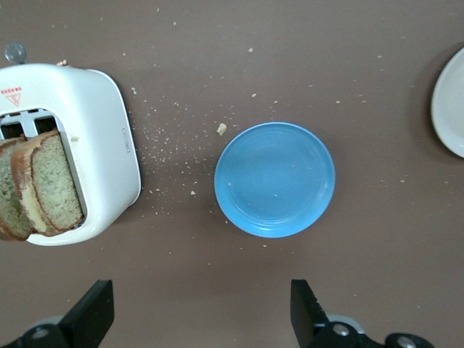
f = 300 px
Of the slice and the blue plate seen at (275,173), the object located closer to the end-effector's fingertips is the slice.
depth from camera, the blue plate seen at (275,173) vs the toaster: farther
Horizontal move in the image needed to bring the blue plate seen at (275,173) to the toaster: left.
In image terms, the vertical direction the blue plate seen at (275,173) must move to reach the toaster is up.
